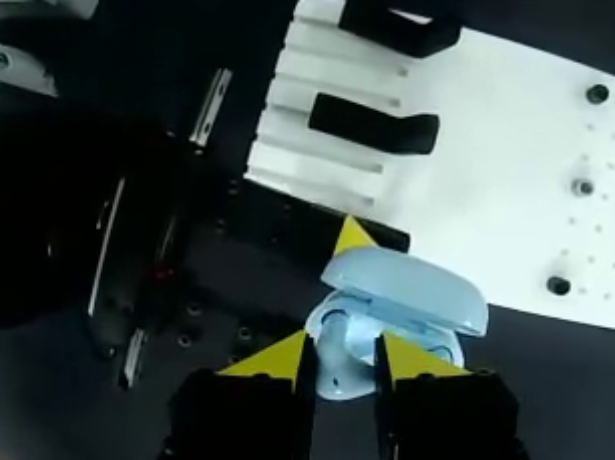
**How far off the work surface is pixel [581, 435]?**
0.0 centimetres

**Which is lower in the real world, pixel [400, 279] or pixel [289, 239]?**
pixel [289, 239]

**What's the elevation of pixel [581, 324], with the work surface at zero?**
0.0 centimetres

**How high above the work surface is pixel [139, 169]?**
12.1 centimetres

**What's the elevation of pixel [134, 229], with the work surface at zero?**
12.2 centimetres

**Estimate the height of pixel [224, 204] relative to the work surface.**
11.0 centimetres

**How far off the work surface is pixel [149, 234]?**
11.9 centimetres

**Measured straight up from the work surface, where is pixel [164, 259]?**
11.4 centimetres

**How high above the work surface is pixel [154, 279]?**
11.7 centimetres

